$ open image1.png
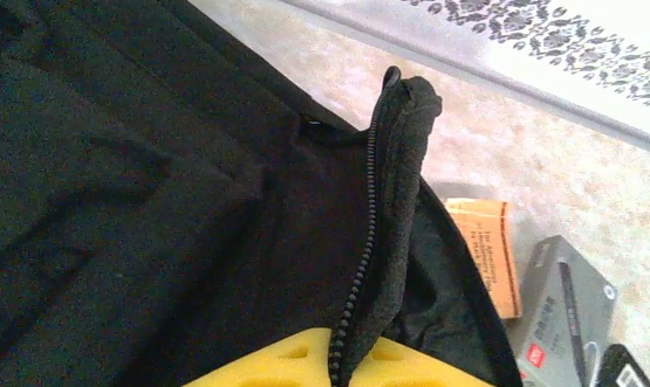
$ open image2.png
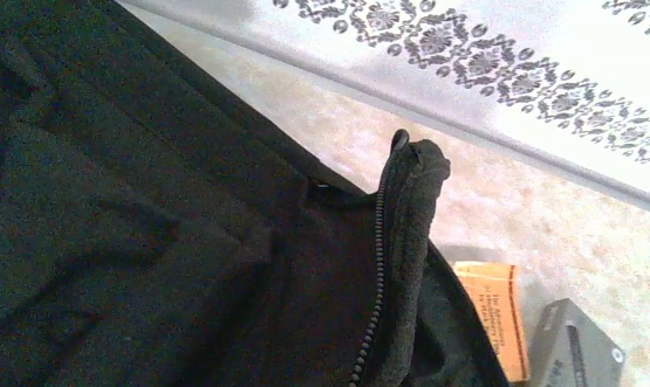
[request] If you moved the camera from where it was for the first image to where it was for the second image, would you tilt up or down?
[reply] Up
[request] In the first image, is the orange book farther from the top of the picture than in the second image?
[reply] No
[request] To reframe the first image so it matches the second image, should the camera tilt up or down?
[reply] Up
